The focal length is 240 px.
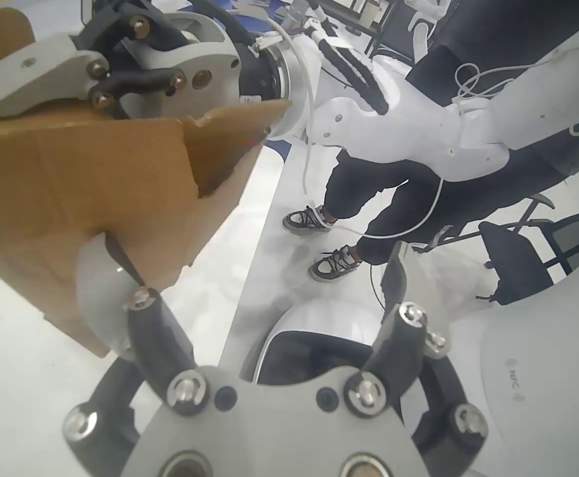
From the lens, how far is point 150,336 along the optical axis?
0.211 feet

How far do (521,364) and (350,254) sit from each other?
100.1cm

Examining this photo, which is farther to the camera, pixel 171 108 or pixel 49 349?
pixel 49 349

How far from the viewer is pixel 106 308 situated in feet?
0.23

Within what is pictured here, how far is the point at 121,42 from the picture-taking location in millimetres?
94

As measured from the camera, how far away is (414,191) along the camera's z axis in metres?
0.70

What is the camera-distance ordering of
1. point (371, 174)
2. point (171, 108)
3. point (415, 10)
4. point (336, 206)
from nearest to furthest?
point (171, 108)
point (371, 174)
point (336, 206)
point (415, 10)

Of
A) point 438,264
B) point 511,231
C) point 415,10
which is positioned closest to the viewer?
point 511,231

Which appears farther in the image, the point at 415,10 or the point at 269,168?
the point at 415,10

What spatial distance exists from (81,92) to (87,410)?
115 mm

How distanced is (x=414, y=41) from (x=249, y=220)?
3.27 m

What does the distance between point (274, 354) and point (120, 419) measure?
728mm

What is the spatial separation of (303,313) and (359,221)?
95.6cm

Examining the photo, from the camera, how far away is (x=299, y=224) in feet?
4.43

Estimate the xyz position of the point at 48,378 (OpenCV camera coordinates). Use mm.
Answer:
(-294, 172, 260)

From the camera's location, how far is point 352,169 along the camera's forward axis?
2.884ft

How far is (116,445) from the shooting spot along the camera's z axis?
2.19 inches

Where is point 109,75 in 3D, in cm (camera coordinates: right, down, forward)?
(-7.6, -6.9, 9.1)

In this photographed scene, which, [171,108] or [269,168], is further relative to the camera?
[269,168]

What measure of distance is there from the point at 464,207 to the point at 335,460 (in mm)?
725

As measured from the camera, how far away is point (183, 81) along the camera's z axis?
0.357 ft

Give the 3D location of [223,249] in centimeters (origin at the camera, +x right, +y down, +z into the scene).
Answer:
(-11.8, 1.9, 42.7)

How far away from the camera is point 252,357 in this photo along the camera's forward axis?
100.1cm
